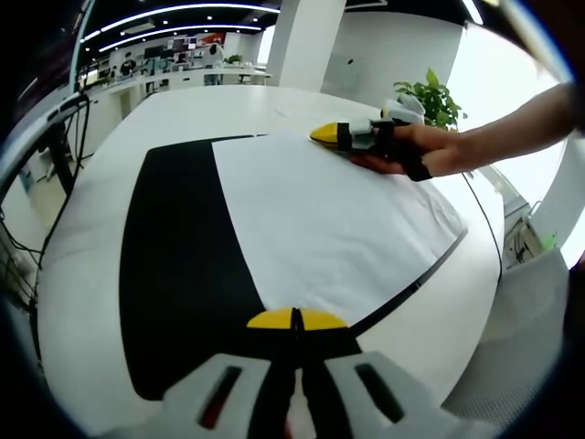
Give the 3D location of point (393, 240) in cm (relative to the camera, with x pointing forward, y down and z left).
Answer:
(18.4, 2.2, -10.4)

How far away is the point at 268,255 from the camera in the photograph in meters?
0.149

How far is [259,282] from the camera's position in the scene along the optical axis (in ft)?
0.434

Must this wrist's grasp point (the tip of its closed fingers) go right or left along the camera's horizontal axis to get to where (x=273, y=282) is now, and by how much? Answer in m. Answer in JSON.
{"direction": "left", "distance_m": 0.019}

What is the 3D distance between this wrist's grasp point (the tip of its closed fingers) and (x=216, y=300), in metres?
0.058

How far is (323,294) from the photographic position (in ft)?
0.440

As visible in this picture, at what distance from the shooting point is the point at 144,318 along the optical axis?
0.294 ft

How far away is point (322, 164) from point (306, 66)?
2.866m

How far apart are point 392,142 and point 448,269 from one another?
188 millimetres

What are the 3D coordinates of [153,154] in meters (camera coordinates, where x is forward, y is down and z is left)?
(0.222, -0.100, 0.216)

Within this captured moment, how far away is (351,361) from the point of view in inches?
2.28

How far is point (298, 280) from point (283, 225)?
5.5 cm

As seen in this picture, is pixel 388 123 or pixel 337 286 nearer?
pixel 337 286

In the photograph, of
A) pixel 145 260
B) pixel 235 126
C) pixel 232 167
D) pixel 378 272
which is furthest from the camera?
pixel 235 126

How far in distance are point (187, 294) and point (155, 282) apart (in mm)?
29

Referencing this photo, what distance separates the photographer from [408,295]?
14.7cm

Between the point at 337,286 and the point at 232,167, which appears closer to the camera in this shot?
the point at 337,286

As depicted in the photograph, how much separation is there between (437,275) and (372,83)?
317.4 centimetres

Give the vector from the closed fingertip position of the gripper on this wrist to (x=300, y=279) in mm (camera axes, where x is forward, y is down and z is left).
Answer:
(24, -14, 0)

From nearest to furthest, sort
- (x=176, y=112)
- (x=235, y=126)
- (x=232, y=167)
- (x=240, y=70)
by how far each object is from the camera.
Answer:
(x=232, y=167), (x=235, y=126), (x=176, y=112), (x=240, y=70)

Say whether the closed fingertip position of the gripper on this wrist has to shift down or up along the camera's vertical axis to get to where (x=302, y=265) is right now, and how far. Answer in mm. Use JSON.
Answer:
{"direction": "up", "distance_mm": 22}

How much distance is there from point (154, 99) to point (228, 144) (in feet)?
2.084

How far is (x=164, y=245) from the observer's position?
0.134 m

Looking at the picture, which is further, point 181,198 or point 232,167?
point 232,167

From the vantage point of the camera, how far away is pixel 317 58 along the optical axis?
6.860 ft

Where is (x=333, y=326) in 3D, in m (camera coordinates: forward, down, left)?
(0.088, 0.055, -0.020)

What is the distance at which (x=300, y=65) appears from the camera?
2108mm
